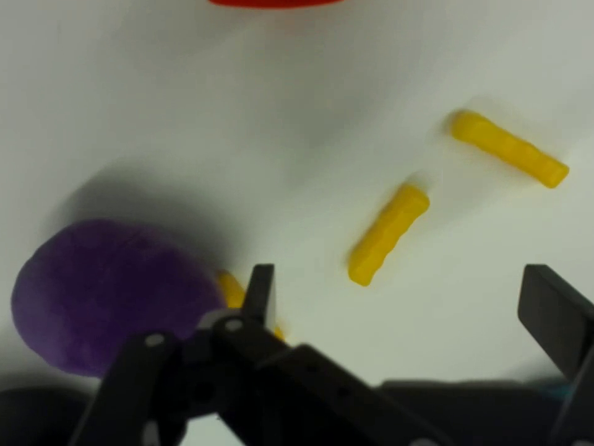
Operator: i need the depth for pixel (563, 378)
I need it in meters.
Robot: 0.254 meters
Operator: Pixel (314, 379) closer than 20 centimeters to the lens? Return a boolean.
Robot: true
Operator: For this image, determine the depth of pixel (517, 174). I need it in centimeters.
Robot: 20.5 centimeters
